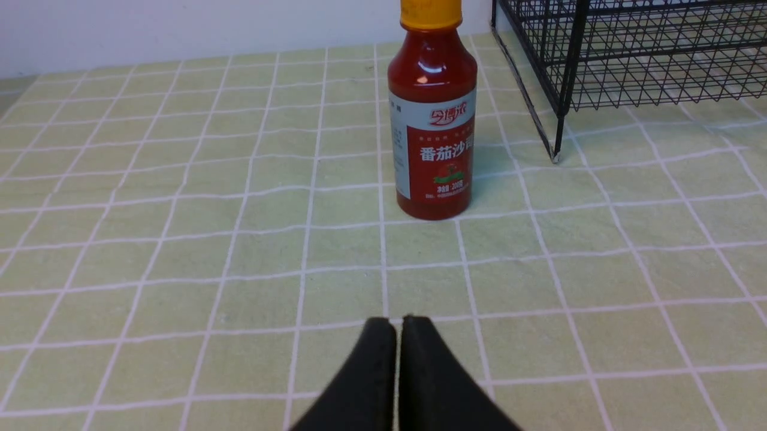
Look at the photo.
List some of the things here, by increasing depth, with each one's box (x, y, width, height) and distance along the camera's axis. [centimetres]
- red ketchup bottle: [388, 0, 90, 220], 29.2 cm
- black wire rack: [491, 0, 276, 163], 50.0 cm

